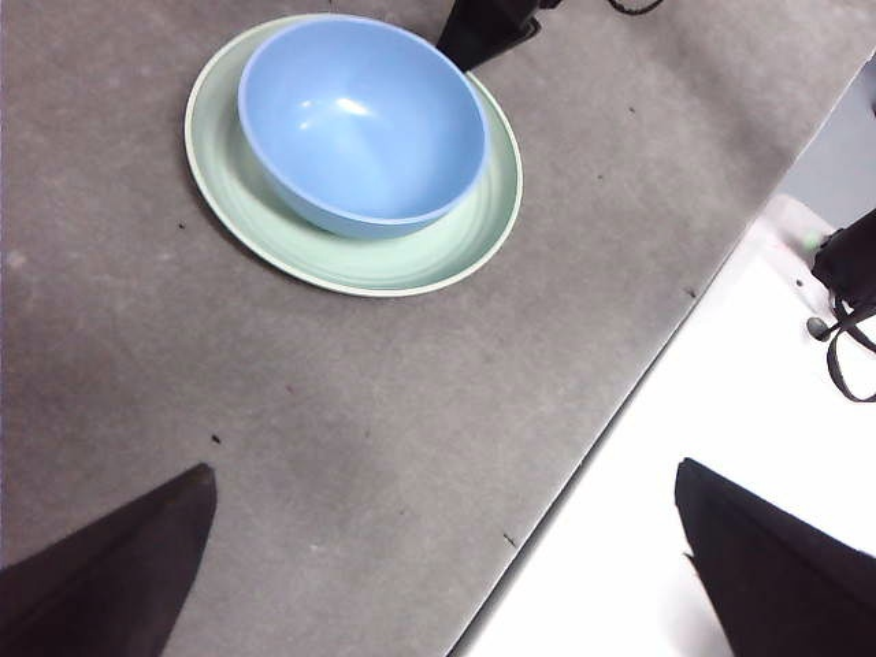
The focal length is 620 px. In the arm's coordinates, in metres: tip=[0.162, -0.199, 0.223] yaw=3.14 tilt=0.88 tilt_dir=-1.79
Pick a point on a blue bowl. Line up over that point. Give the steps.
Blue bowl: at (359, 123)
Where the gripper would land: (350, 587)
Error right in the image: about -0.014 m
Error up in the image: about 0.273 m
Image right, in the arm's axes = (cos(yaw), sin(yaw)) = (cos(3.14), sin(3.14)) = (-1.000, 0.002)
Image up, in the arm's axes = (-sin(yaw), cos(yaw)) = (-0.002, -1.000)
Move = error right * image right + error up * image up = -0.014 * (-1.000, 0.002) + 0.273 * (-0.002, -1.000) = (0.013, -0.273) m
Goal = tip + move = (0.162, -0.199) + (0.013, -0.273) = (0.175, -0.472) m
Length of the move = sqrt(0.013^2 + (-0.273)^2) = 0.273 m
Lined up already (within 0.02 m)? 0.273 >= 0.02, so no
